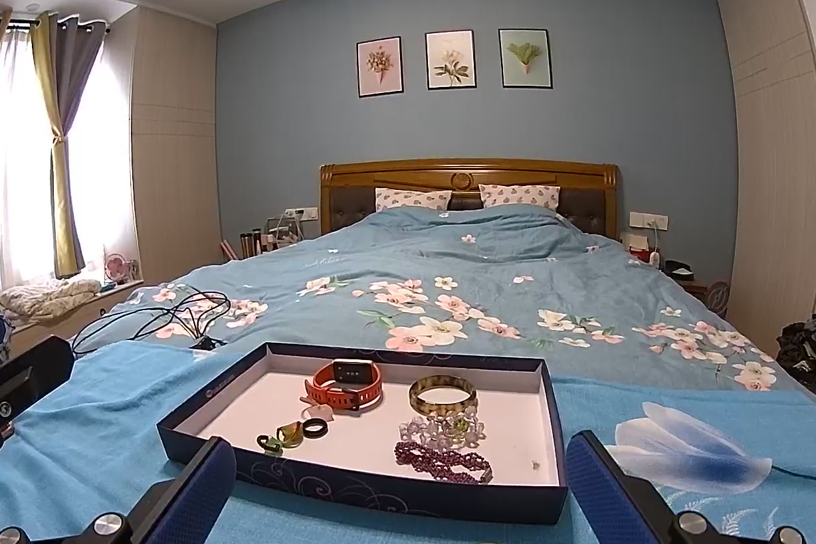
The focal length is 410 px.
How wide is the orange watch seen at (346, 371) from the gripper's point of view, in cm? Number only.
7.1
